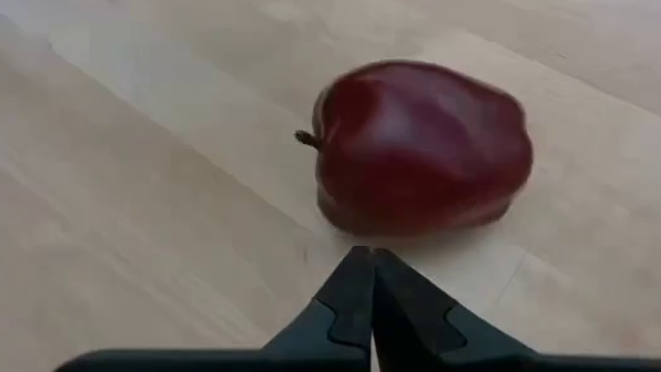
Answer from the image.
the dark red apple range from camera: 0.15m.
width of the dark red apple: 0.08m.
